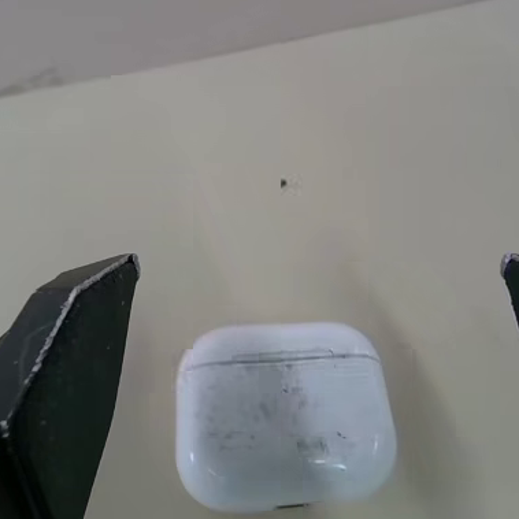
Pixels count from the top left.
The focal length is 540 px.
For the white earbud case, the width is 5.2 cm.
The z-distance from the camera to the white earbud case is 12.9 cm.
